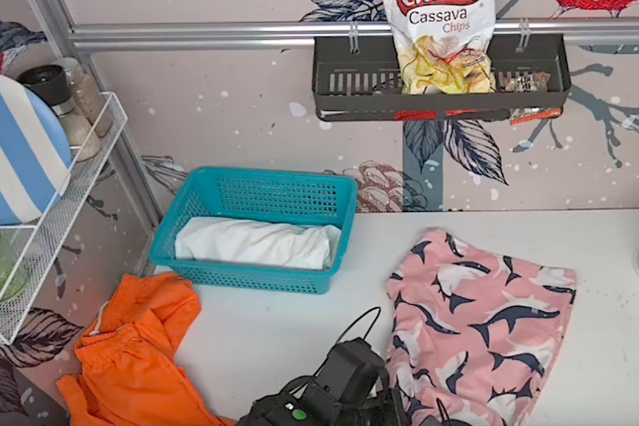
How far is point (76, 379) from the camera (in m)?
0.967
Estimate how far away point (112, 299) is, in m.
1.102
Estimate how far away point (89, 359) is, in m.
0.971
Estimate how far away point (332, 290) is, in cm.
110.9
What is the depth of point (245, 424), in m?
0.582
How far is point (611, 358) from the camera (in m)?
1.009
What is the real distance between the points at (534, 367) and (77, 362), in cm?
77.3
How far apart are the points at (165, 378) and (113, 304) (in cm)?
25.7
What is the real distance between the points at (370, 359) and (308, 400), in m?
0.085
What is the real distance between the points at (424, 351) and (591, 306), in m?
0.346
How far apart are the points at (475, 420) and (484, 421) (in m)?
0.014
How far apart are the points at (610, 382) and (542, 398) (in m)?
0.121
